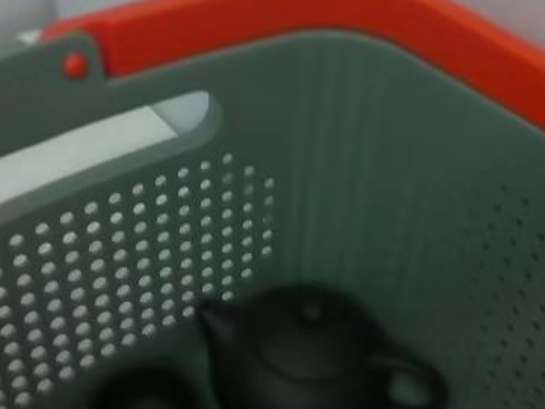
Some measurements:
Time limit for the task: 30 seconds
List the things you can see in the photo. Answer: I can see a green-grey basket with a red handle, a black teapot, and part of another dark object beside it.
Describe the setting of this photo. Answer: It is a close-up view into a green-grey plastic basket with rows of small holes in its sides.
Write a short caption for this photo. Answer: A black teapot rests inside a perforated basket with a red handle.
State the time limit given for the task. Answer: The time limit is 30 seconds.
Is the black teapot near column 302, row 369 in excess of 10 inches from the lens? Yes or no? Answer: Yes
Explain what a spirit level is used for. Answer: A spirit level is used to check whether a surface is perfectly horizontal or vertical.
